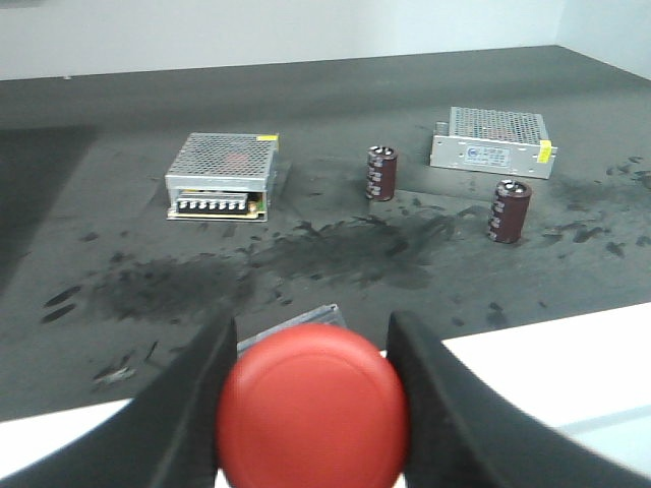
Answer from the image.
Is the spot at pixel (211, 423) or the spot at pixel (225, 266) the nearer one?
spot at pixel (211, 423)
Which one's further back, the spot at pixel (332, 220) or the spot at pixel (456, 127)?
spot at pixel (456, 127)
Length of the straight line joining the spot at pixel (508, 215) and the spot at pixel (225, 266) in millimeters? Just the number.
251
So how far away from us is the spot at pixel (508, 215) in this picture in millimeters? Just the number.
444
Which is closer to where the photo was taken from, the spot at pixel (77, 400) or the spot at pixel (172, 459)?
spot at pixel (172, 459)
